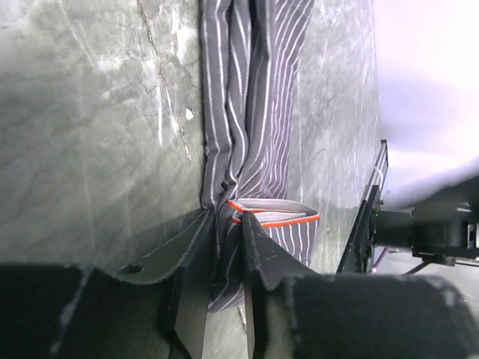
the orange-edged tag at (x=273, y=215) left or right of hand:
Right
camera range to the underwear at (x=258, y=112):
0.160 metres
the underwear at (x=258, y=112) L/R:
Right
